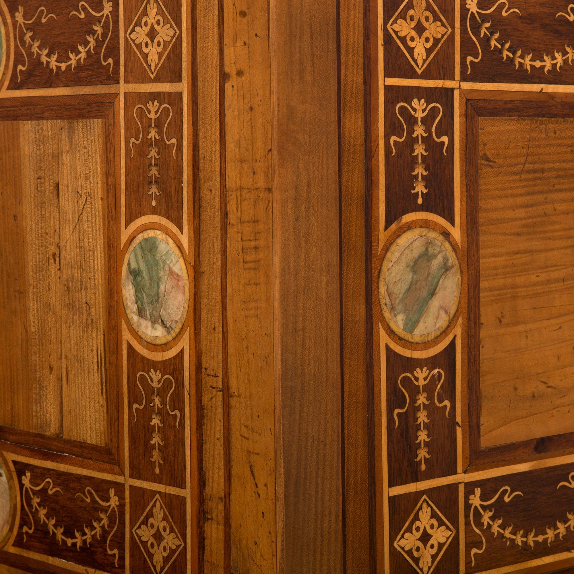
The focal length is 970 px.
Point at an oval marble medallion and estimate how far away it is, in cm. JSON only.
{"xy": [420, 284], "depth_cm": 67.7}
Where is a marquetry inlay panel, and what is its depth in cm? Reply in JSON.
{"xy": [157, 418], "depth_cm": 69.2}
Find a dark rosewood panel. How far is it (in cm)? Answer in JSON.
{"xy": [420, 415], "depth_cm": 67.9}
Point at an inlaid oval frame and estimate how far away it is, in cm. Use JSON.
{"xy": [387, 263], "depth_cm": 66.4}
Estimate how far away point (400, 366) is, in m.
0.673
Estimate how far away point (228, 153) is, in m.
0.640
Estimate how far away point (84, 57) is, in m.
0.716
